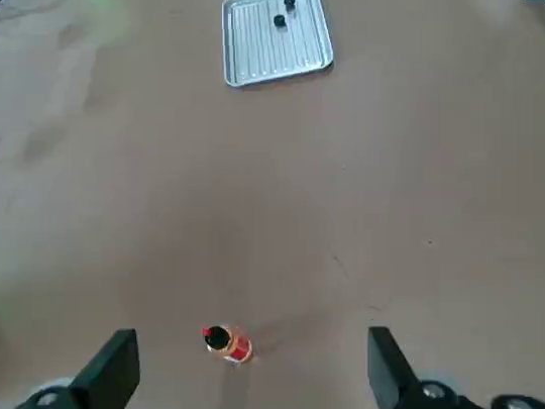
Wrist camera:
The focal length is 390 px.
For this image, determine the depth of point <419, 196>. Use cm. Format: JSON
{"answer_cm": 54.0}
Please report the distance between the lens and point <405, 339>. Use cm. Format: JSON
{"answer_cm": 46.4}
Is the distance from the camera to point <226, 93> greater than the distance to point <27, 310>? Format: JSON
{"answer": true}
I'm trying to tell which is farther from the camera, point <159, 109> or point <444, 229>. Format: JSON
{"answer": "point <159, 109>"}
